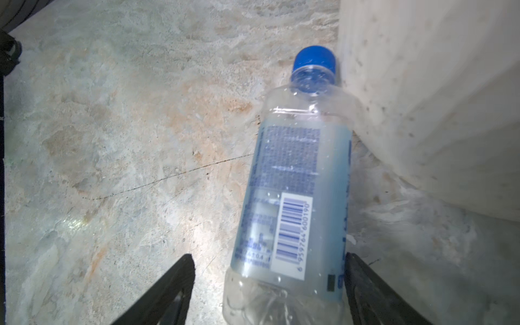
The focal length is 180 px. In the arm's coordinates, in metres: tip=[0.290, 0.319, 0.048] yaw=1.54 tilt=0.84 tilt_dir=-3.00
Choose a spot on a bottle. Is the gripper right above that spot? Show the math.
Bottle: pixel (284, 274)
Where the gripper would land: (265, 264)
Gap right in the image ~ 0.011 m
Gap up in the image ~ -0.003 m
Image right, in the arm's axes = (cos(yaw), sin(yaw)) = (cos(1.54), sin(1.54)) = (0.031, 1.000)
Image up, in the arm's axes = (-sin(yaw), cos(yaw)) = (-1.000, 0.031)
Move = gap right * image right + gap up * image up = 0.011 * (0.031, 1.000) + (-0.003) * (-1.000, 0.031) = (0.003, 0.011) m
Goal = tip + move = (0.290, 0.319) + (0.003, 0.011) = (0.293, 0.330) m
Length of the move = sqrt(0.003**2 + 0.011**2) = 0.011 m
Lined up (within 0.02 m)? 0.011 < 0.02, so yes
